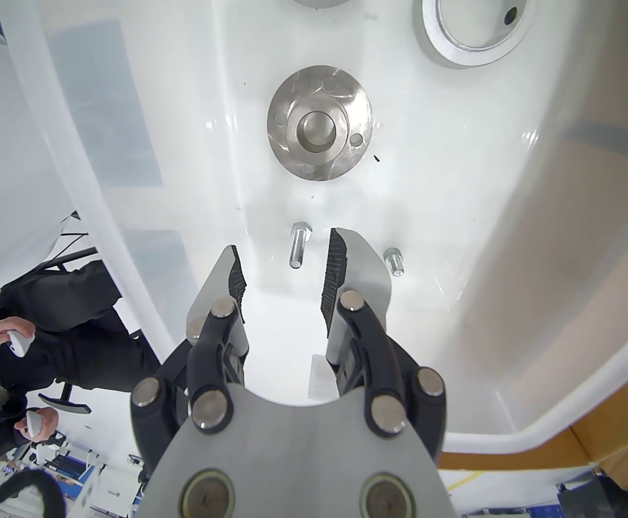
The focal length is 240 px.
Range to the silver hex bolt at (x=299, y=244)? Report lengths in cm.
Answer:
It's about 16.0 cm away.
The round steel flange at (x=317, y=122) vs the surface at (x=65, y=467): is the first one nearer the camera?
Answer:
Yes.
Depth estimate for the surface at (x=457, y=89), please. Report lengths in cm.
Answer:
It's about 11.1 cm away.
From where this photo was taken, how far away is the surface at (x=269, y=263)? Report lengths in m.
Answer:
Estimated at 0.193 m.
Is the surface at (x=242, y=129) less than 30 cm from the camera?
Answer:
Yes.
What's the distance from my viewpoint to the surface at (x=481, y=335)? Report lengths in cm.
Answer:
Roughly 16.5 cm.
